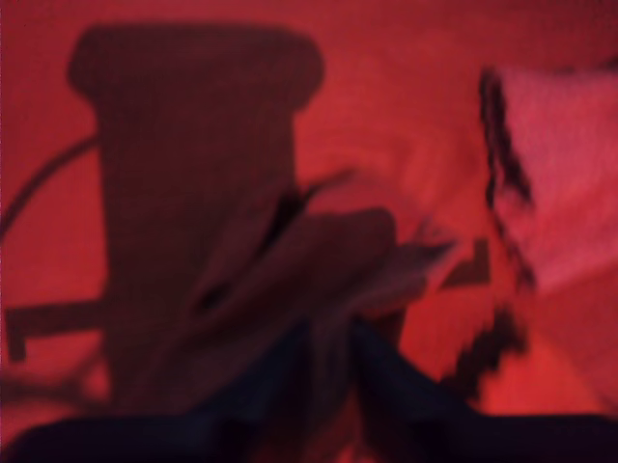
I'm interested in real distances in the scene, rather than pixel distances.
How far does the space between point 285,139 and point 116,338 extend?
98mm

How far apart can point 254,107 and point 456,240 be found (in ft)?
0.323

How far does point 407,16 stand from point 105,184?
137 mm

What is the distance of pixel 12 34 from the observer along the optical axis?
0.512 feet

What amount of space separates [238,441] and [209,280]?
102mm

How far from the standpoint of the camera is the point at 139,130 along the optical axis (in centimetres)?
16.3

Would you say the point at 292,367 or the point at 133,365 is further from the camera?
the point at 133,365

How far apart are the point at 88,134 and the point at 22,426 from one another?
0.353 ft

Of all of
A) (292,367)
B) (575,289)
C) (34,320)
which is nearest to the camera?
(292,367)

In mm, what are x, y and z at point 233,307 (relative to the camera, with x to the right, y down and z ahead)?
(-30, 26, 161)

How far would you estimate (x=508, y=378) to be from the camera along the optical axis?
180 millimetres

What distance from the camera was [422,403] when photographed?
0.082 metres

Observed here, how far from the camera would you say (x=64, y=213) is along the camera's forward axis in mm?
159

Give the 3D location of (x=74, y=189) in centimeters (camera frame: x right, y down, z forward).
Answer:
(-8.7, -1.7, 15.9)

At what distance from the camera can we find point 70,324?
0.159 meters

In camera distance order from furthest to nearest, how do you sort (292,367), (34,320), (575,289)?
1. (575,289)
2. (34,320)
3. (292,367)

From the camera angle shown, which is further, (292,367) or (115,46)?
(115,46)

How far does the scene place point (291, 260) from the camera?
6.54 inches

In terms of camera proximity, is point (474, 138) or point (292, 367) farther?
point (474, 138)

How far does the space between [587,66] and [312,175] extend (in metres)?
0.134

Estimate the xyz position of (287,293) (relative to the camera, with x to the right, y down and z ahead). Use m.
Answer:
(-0.011, 0.022, 0.168)

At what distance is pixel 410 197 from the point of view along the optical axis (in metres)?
0.180

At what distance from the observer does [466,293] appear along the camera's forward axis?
0.184 meters
